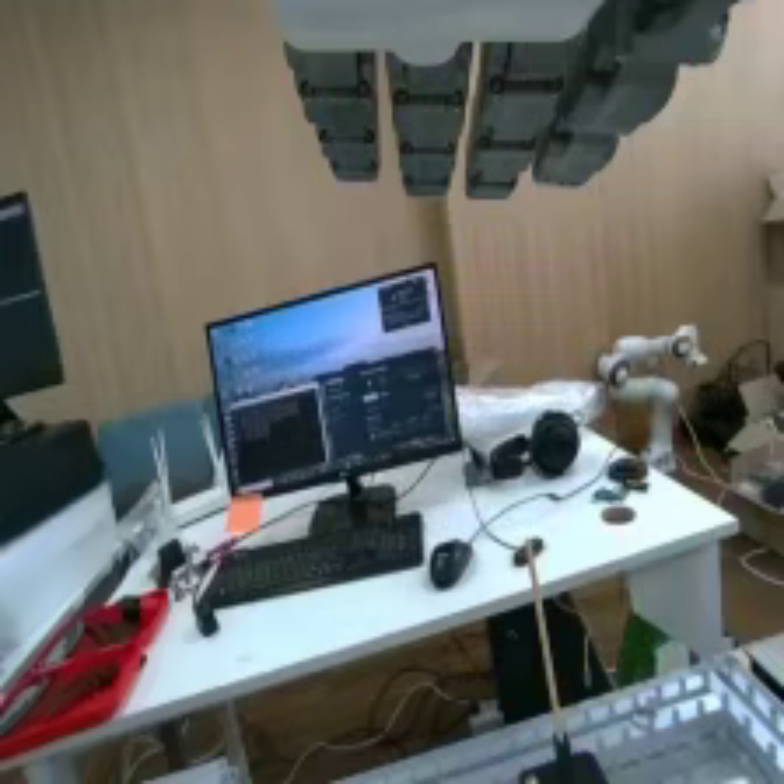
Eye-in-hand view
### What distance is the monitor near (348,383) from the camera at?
Roughly 1084 millimetres from the viewpoint.

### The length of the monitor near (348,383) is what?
around 533 millimetres

